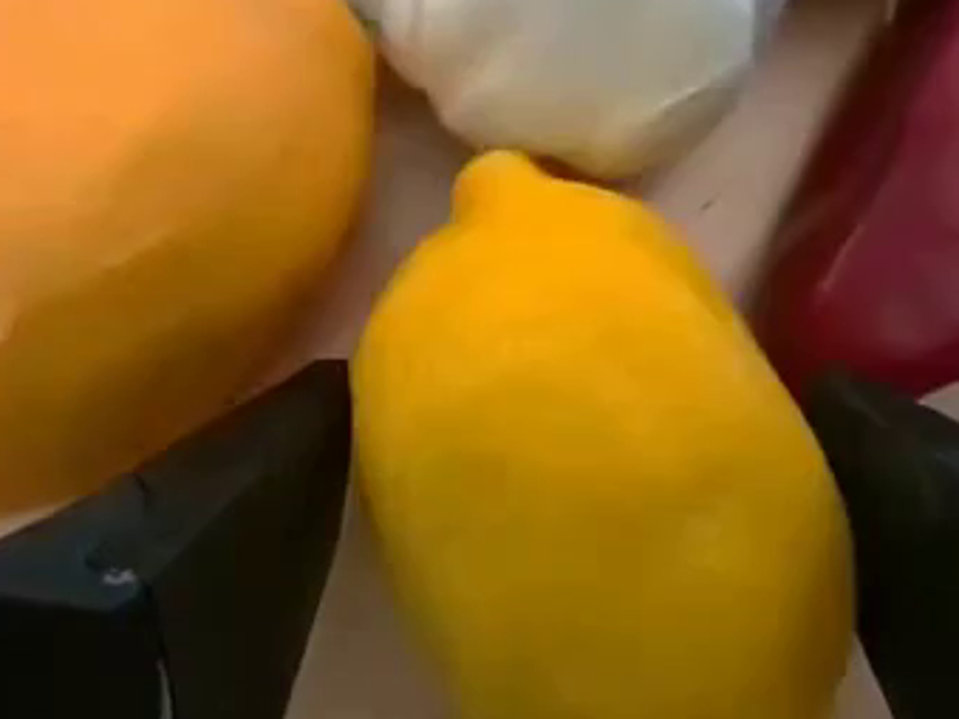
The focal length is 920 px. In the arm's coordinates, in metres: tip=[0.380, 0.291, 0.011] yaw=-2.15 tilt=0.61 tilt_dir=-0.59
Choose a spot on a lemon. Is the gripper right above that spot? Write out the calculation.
Lemon: pixel (595, 479)
Spot straight below the gripper: (553, 403)
Offset right in the image: about 0.001 m
Offset up in the image: about -0.009 m
Image right, in the arm's axes = (cos(yaw), sin(yaw)) = (cos(-2.15), sin(-2.15)) = (-0.547, -0.837)
Image up, in the arm's axes = (-sin(yaw), cos(yaw)) = (0.837, -0.547)
Move = offset right * image right + offset up * image up = 0.001 * (-0.547, -0.837) + (-0.009) * (0.837, -0.547) = (-0.008, 0.004) m
Goal = tip + move = (0.380, 0.291) + (-0.008, 0.004) = (0.372, 0.295) m
Distance to move = sqrt((-0.008)^2 + 0.004^2) = 0.009 m
Lined up (within 0.02 m)? 0.009 < 0.02, so yes
